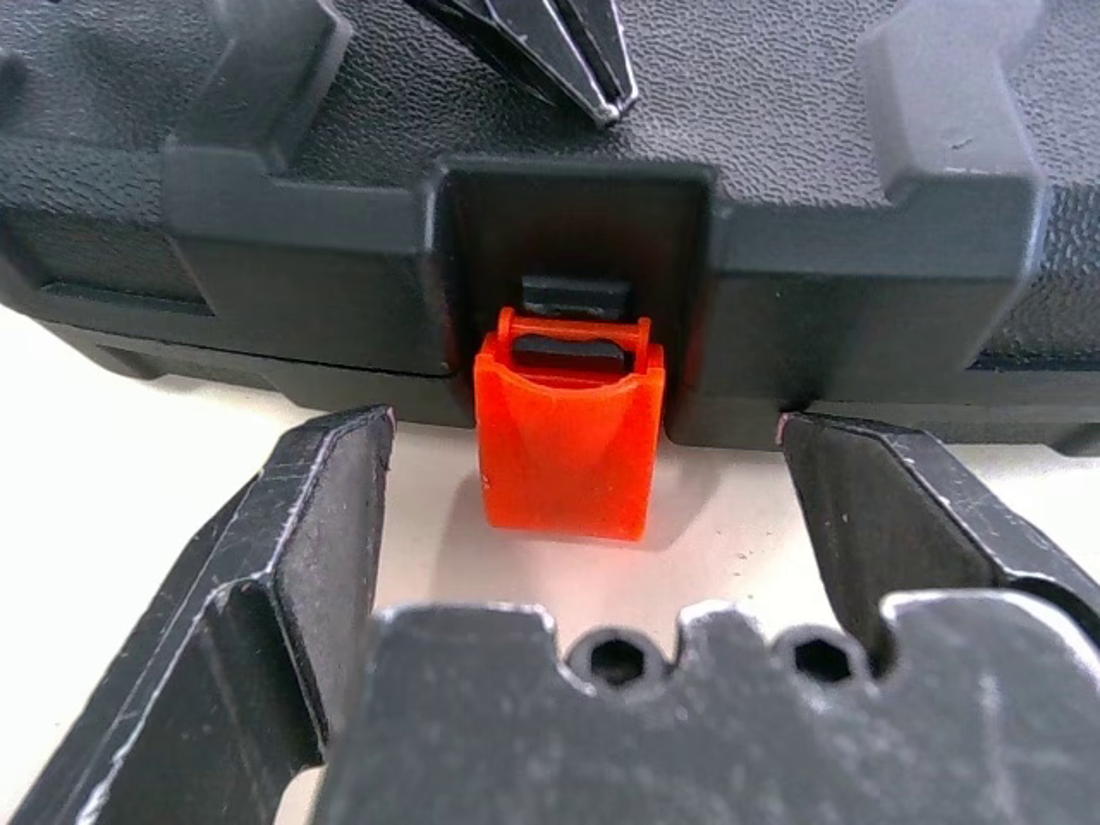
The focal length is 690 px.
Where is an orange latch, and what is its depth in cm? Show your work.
Position in the image: (571, 433)
Opposite edges: (475, 418), (660, 432)
Span in the image = √((660 − 475)² + (432 − 418)²) = 186 px
True span ≈ 2.8 cm
Distance = focal length × true span / span in the image = 690 × 2.8 / 186 = 10.4 cm
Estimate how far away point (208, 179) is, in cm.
9.3
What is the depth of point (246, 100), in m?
0.10
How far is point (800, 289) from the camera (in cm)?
8.5
